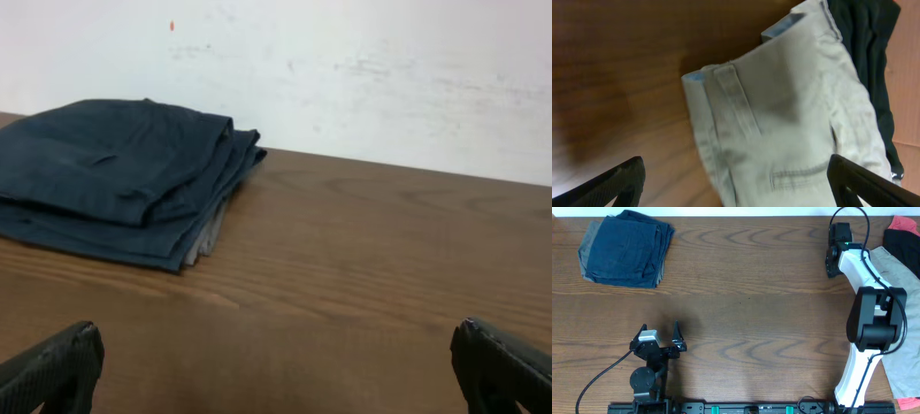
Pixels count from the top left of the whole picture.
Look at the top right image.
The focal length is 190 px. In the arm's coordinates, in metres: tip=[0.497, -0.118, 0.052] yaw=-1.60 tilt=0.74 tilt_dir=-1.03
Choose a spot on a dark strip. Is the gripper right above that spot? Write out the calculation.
Dark strip: pixel (868, 52)
Where the gripper would land: (686, 144)
Gap right in the picture ≈ 0.260 m
Gap up in the picture ≈ 0.100 m
Picture right, in the arm's axes = (cos(yaw), sin(yaw)) = (cos(-1.60), sin(-1.60)) = (-0.029, -1.000)
Picture up, in the arm's axes = (-sin(yaw), cos(yaw)) = (1.000, -0.029)
Move = gap right × picture right + gap up × picture up = 0.260 × (-0.029, -1.000) + 0.100 × (1.000, -0.029) = (0.092, -0.263) m
Target = tip + move = (0.497, -0.118) + (0.092, -0.263) = (0.589, -0.381) m
Length of the move = √(0.092² + (-0.263)²) = 0.279 m
Lined up (within 0.02 m)? 0.279 ≥ 0.02, so no
